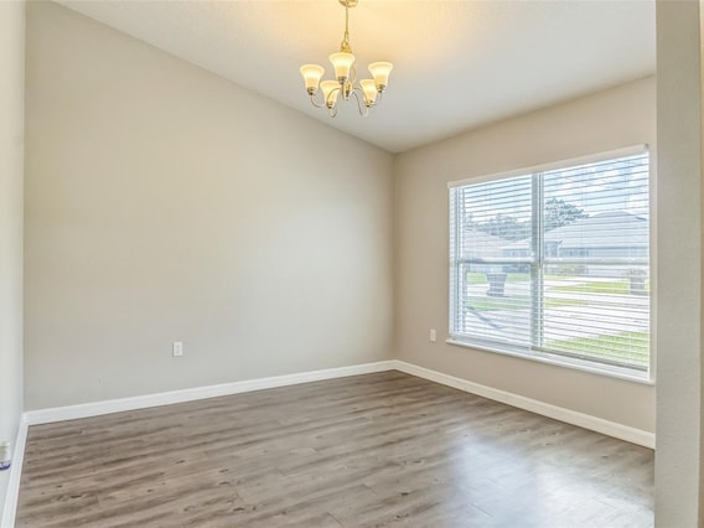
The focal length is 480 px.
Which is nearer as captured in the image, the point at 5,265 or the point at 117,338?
the point at 5,265

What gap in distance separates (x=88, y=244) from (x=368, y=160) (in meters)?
2.95

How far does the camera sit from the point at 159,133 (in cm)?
416

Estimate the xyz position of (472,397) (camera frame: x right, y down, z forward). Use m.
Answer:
(1.12, 1.23, 4.38)

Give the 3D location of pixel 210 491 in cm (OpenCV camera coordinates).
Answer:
(-78, 124, 261)

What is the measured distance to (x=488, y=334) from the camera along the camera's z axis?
14.7ft

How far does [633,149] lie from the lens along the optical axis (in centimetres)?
324

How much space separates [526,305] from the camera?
4.11 m

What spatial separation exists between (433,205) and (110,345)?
3.31 metres

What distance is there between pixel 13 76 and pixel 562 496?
383 cm

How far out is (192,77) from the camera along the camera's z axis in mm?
4317

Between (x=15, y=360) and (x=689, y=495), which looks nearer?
(x=689, y=495)

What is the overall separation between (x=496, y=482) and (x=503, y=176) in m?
2.58

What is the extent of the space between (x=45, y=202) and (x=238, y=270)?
5.34 feet

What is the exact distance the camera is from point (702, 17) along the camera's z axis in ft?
3.94

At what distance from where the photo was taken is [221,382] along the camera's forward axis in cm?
445

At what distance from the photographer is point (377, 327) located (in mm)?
5466

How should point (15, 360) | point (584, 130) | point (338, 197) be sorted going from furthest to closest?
point (338, 197) → point (584, 130) → point (15, 360)

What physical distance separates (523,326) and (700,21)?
3202 millimetres

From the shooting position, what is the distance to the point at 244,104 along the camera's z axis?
15.0 ft

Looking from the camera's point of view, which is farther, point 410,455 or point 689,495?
point 410,455

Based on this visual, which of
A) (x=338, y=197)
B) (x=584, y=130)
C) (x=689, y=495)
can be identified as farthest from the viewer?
(x=338, y=197)

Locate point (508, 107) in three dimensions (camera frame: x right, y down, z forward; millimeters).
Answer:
(1307, -1305, 3949)
